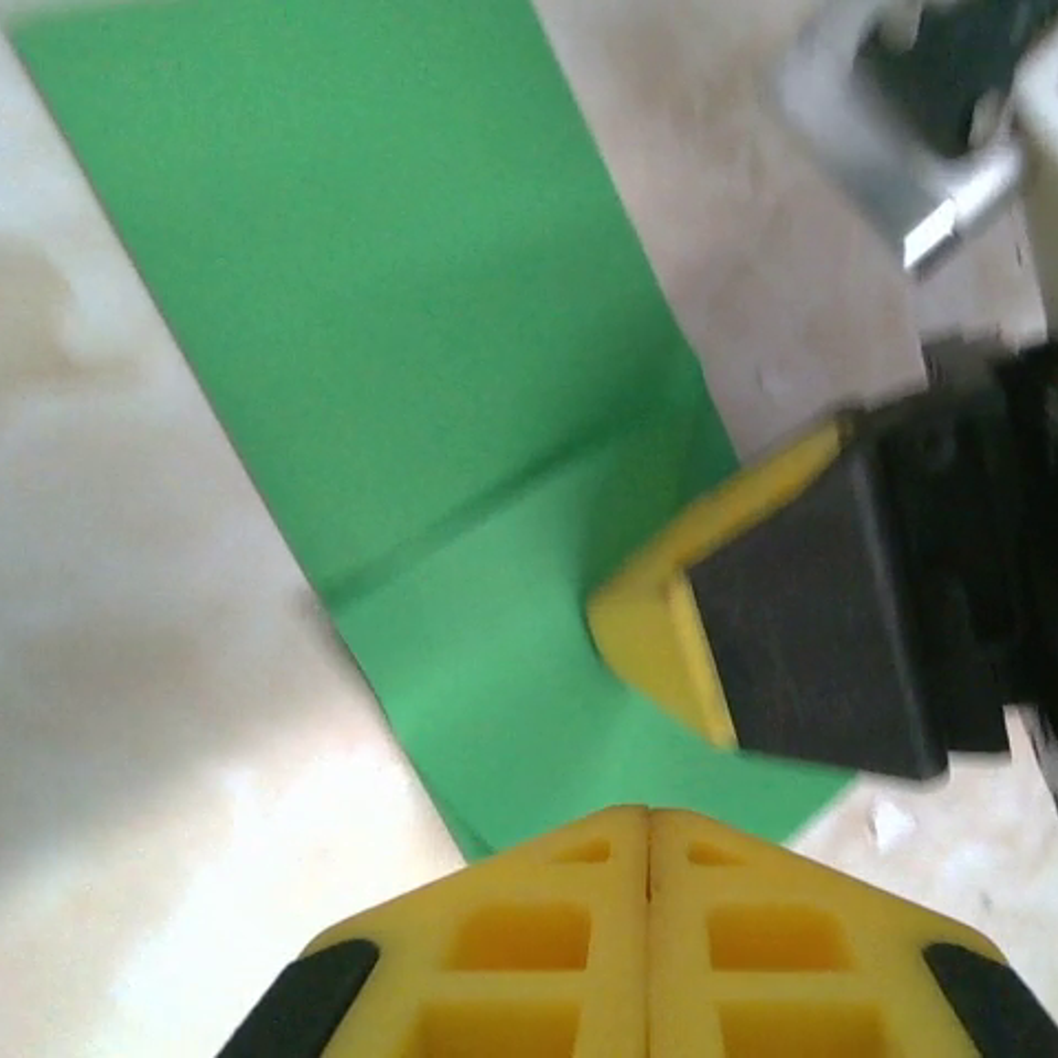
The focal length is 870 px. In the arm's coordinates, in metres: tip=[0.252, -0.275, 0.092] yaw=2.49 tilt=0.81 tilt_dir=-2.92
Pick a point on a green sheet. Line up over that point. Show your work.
Green sheet: at (360, 199)
Spot straight below the gripper: (408, 769)
Gap right in the picture ≈ -0.014 m
Gap up in the picture ≈ 0.105 m
Picture right, in the arm's axes = (cos(yaw), sin(yaw)) = (cos(2.49), sin(2.49)) = (-0.795, 0.606)
Picture up, in the arm's axes = (-sin(yaw), cos(yaw)) = (-0.606, -0.795)
Move = gap right × picture right + gap up × picture up = -0.014 × (-0.795, 0.606) + 0.105 × (-0.606, -0.795) = (-0.052, -0.092) m
Goal = tip + move = (0.252, -0.275) + (-0.052, -0.092) = (0.200, -0.367) m
Distance to move = √((-0.052)² + (-0.092)²) = 0.106 m
Lined up before moving (within 0.02 m)? 0.106 ≥ 0.02, so no
